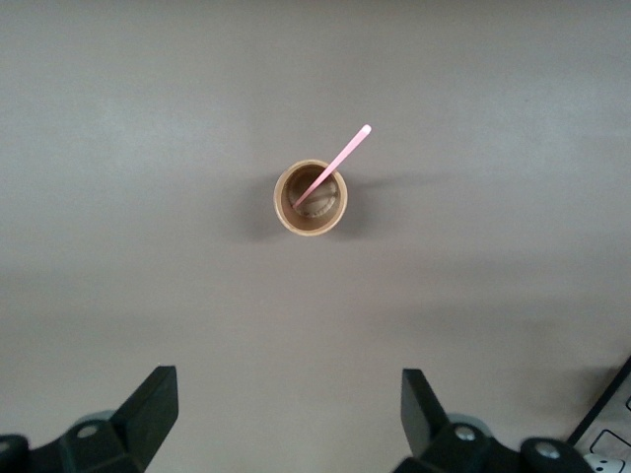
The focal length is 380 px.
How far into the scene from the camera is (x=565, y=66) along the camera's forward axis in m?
0.509

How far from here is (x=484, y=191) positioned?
1.756ft

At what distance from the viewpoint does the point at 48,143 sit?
526 millimetres

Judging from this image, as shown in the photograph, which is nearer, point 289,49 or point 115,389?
point 289,49

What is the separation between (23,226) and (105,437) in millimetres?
575

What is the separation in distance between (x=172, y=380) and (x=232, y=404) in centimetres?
49.0

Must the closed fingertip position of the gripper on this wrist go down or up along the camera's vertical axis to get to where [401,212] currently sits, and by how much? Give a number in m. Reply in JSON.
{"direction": "up", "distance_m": 0.096}

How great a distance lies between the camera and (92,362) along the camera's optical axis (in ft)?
1.890

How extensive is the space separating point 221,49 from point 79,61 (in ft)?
0.634

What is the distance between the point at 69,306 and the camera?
562 millimetres

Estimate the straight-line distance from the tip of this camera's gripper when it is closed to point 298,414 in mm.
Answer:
476

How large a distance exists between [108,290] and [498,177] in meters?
0.584

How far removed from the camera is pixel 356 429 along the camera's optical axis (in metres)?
0.593

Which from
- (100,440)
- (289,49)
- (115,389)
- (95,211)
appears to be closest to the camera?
(100,440)

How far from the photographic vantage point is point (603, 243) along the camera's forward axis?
0.547m

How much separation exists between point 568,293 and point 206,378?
0.556 m

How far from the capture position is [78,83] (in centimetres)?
51.4

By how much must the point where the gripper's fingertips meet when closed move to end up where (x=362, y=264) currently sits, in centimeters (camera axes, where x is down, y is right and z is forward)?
(-2.1, 7.5, 38.8)

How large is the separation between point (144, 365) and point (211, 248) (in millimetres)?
212

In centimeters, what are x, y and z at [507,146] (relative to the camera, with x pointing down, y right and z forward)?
(-12.7, 26.2, 52.5)

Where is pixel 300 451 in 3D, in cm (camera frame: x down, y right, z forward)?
(33.8, -2.8, 59.9)

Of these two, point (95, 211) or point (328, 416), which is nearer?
point (95, 211)

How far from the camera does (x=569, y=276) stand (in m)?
0.554

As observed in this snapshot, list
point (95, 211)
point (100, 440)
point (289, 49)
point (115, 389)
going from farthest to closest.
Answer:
point (115, 389), point (95, 211), point (289, 49), point (100, 440)

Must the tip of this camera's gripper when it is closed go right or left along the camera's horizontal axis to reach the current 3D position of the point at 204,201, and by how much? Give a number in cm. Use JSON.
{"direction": "left", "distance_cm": 14.9}

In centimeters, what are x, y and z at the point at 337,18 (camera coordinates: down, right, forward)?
(-29.0, 2.6, 50.0)

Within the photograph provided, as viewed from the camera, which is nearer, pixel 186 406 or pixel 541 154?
pixel 541 154
